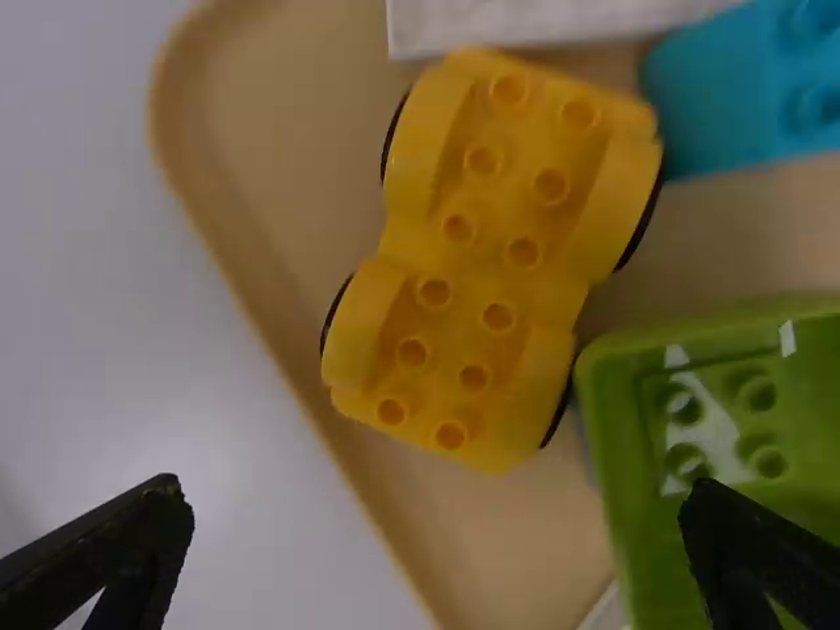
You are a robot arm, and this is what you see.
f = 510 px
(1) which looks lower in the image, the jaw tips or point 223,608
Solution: point 223,608
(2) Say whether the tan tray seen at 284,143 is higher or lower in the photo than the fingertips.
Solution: higher
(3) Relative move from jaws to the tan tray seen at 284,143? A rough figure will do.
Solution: left by 4cm, up by 5cm, forward by 9cm
